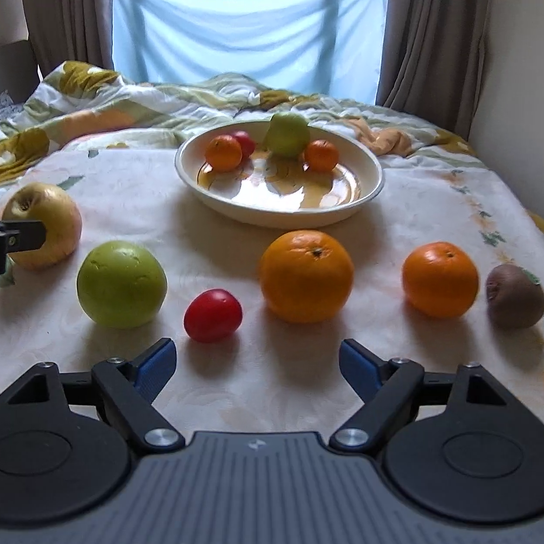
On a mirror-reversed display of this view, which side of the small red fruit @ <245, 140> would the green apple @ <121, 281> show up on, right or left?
Right

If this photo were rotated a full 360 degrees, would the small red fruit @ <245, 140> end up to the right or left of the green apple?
Right

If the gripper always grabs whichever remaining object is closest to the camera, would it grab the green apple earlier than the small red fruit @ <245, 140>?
Yes

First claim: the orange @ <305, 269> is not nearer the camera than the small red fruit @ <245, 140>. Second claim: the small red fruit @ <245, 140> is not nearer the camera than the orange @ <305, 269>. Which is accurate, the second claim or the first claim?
The second claim

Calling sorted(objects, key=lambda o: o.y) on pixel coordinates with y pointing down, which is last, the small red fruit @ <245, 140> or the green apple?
The green apple

